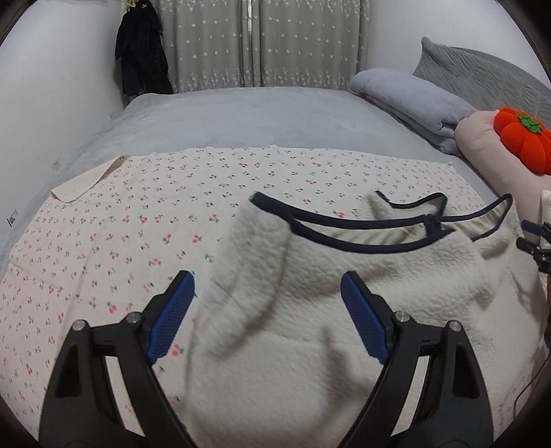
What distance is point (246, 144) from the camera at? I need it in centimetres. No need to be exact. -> Approx. 50 centimeters
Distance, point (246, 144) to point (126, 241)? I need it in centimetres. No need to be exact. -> Approx. 37 centimeters
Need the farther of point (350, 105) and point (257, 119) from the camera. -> Point (350, 105)
